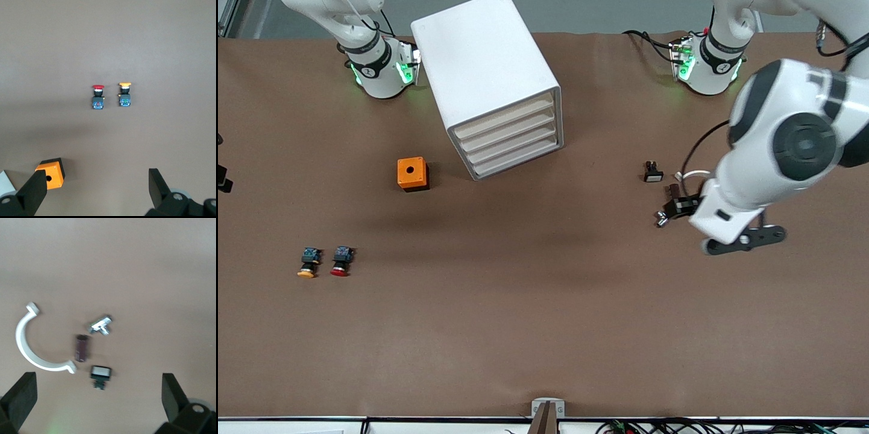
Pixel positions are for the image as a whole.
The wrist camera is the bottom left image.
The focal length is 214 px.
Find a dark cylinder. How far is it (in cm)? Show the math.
Pixel: (82, 346)
Edge pixels: (80, 361), (82, 335)
Apparent size = sqrt((82 - 80)^2 + (361 - 335)^2) = 26 px
Actual size ≈ 6.6 cm
Depth = focal length * actual size / apparent size = 214 * 6.6 / 26 = 54.3 cm
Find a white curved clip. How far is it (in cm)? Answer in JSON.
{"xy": [23, 345], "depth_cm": 52.7}
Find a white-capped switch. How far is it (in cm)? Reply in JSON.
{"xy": [100, 374], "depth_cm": 52.0}
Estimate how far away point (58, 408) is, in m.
0.599
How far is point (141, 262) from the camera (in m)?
0.457
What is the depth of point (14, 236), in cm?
45.9
